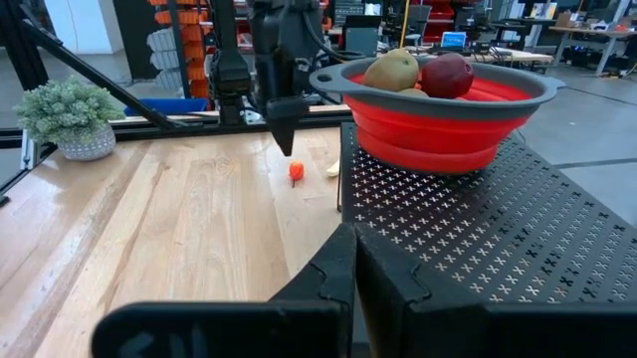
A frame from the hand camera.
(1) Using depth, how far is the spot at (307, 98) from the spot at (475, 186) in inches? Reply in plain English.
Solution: Looks like 10.5 inches.
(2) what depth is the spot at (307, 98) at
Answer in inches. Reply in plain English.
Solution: Maybe 18.3 inches.
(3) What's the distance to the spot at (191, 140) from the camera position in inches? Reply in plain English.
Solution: 28.2 inches.
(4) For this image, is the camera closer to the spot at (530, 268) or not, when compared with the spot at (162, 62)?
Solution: yes
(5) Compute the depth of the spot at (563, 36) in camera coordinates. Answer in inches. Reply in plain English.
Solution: Looks like 205.7 inches.
